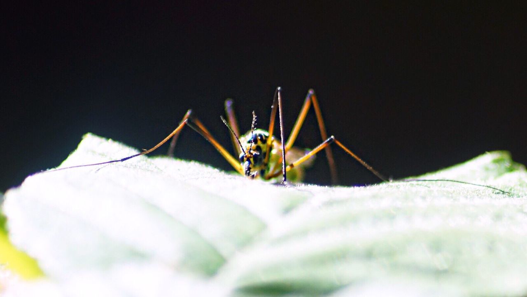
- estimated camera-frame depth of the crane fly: 58mm
